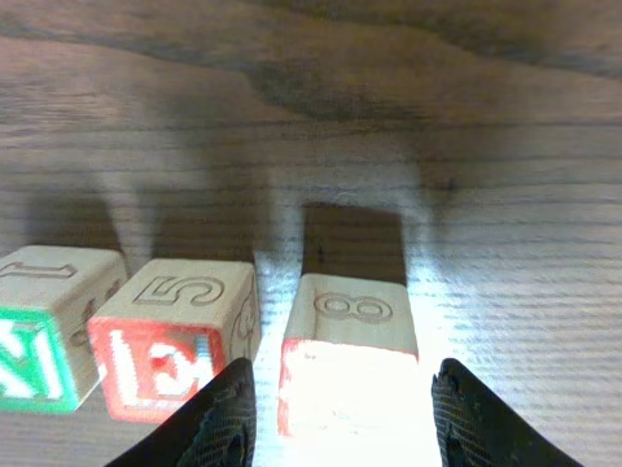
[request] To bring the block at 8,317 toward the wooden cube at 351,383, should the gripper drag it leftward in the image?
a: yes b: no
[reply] b
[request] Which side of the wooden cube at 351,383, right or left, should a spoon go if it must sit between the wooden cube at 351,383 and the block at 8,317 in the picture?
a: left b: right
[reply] a
